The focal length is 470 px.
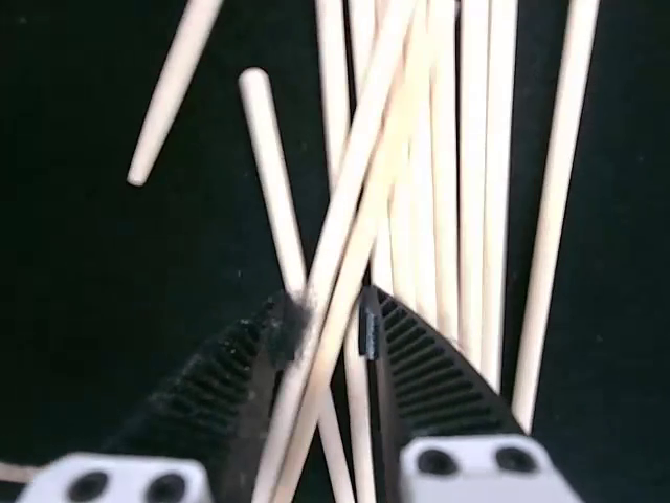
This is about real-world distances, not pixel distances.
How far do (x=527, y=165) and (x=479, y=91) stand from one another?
0.87 inches

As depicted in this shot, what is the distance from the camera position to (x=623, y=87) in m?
0.115

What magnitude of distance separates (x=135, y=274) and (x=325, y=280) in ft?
0.157

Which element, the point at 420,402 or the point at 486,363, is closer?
the point at 420,402

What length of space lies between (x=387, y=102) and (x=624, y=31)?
5.7 centimetres

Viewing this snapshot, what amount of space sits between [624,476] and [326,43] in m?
0.160

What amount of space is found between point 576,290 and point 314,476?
9.3cm

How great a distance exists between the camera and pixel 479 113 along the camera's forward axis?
11.4cm

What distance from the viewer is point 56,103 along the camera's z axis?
10.7 centimetres

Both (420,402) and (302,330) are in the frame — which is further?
(302,330)

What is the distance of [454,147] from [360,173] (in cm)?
2.4

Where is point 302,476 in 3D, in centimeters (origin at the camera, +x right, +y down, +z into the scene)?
(-0.8, 7.0, 14.5)

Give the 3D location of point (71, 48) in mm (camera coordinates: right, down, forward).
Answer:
(-56, -43, 104)

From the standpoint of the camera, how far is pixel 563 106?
115 mm

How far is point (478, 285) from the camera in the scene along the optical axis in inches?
5.01

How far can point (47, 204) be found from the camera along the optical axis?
0.373ft

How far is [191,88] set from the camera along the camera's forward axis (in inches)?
4.25

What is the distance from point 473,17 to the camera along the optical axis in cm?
10.7

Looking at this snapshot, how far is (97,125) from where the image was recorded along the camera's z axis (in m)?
0.109

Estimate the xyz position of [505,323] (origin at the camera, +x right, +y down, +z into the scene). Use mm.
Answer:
(49, 22, 132)
